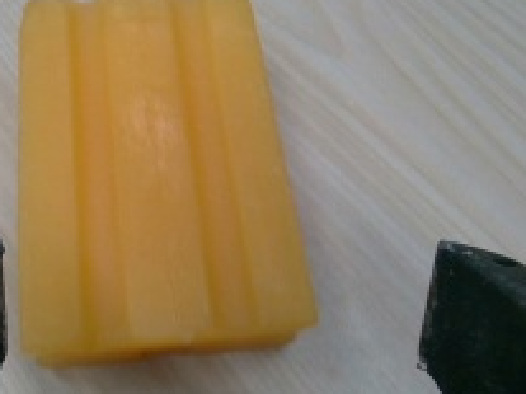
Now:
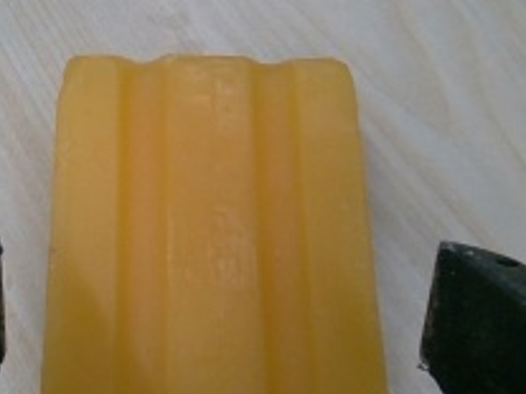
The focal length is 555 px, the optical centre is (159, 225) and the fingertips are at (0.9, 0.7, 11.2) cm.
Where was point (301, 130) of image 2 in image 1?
[213, 47]
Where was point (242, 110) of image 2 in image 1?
[166, 34]
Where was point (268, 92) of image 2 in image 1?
[185, 18]
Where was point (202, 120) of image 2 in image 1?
[135, 45]
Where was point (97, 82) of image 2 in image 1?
[49, 19]
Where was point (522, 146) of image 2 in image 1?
[401, 61]
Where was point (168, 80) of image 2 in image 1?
[106, 13]
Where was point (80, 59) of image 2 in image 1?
[34, 2]
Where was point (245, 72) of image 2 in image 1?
[165, 2]
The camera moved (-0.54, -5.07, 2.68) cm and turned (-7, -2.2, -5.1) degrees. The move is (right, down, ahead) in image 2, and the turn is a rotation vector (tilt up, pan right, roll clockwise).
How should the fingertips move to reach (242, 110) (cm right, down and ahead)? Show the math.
Same point in image 1: (166, 34)
Lens distortion: small
With the camera's turn undone = (166, 34) rotated by (7, 2.2, 5.1) degrees = (209, -43)
Parallax in y = -43 - 110 = -153 px
Pixels from centre = -43 - 225 = -268 px
Depth = (focal length * move down - pixels from centre * move ahead) / parallax = (555 * (-5.07) - (-268) * 2.68) / (-153) = (-2813.85 - (-718.24)) / (-153) = -2095.61 / (-153) = 13.7 cm
Right of the camera = (x - centre x) * depth / focal length = (242 - 159) * 13.7 / 555 = 2.0 cm
Down from the camera = (y - centre y) * depth / focal length = (110 - 225) * 13.7 / 555 = -2.8 cm
From the fingertips = (right, down, depth) - fingertips = (2.0, -2.8, 13.7) - (0.9, 0.7, 11.2) = (1.1, -3.5, 2.5) cm
Between the fingers? no
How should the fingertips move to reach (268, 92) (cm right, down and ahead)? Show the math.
Same point in image 1: (185, 18)
Lens distortion: small
With the camera's turn undone = (185, 18) rotated by (7, 2.2, 5.1) degrees = (231, -60)
Parallax in y = -60 - 92 = -152 px
Pixels from centre = -60 - 225 = -285 px
Depth = (focal length * move down - pixels from centre * move ahead) / parallax = (555 * (-5.07) - (-285) * 2.68) / (-152) = (-2813.85 - (-763.8)) / (-152) = -2050.05 / (-152) = 13.5 cm
Right of the camera = (x - centre x) * depth / focal length = (268 - 159) * 13.5 / 555 = 2.7 cm
Down from the camera = (y - centre y) * depth / focal length = (92 - 225) * 13.5 / 555 = -3.2 cm
From the fingertips = (right, down, depth) - fingertips = (2.7, -3.2, 13.5) - (0.9, 0.7, 11.2) = (1.8, -3.9, 2.3) cm
Between the fingers? no
